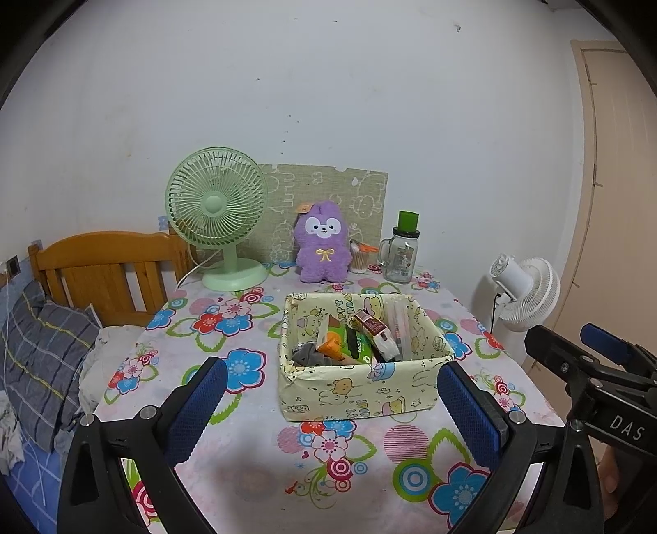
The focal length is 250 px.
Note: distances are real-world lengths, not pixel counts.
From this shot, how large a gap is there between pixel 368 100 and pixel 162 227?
0.704 meters

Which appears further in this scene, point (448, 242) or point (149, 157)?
point (448, 242)

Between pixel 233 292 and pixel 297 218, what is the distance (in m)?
0.273

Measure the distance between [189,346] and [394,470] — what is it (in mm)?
363

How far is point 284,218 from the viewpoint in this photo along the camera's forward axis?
0.686 m

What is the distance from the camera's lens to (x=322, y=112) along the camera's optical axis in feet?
1.848

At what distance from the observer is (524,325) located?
0.661 m

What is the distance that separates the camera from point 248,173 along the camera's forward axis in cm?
42.9

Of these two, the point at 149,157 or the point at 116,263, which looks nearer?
the point at 149,157

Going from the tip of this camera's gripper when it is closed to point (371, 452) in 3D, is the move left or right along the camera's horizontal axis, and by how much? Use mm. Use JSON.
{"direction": "right", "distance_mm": 46}

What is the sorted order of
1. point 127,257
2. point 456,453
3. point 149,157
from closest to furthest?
point 456,453 → point 149,157 → point 127,257

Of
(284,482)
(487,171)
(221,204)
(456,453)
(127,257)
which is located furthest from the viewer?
(487,171)

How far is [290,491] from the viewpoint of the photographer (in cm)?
19.1

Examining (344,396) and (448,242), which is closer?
(344,396)

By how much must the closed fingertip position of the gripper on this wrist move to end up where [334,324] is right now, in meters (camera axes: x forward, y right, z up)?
(0.186, 0.005, -0.012)

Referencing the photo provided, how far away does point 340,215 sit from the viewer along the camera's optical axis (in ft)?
2.163

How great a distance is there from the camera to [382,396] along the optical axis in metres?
0.260

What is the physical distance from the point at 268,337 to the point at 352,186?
0.477 meters

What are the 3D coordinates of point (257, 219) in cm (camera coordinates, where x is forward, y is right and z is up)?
(49.7, -15.4, 14.0)

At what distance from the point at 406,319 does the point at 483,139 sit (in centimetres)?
73.1

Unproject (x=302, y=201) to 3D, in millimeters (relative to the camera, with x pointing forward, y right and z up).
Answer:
(672, -80, 239)

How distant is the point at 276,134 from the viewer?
0.576 meters

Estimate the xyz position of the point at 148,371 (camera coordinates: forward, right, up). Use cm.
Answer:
(30.4, -28.6, -13.1)

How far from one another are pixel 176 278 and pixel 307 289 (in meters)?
0.424

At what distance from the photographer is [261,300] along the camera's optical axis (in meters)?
0.533

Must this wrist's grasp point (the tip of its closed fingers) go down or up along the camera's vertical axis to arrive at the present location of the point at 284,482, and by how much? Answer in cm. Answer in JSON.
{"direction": "down", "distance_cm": 16.7}

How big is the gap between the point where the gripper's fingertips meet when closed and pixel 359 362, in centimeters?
18.1
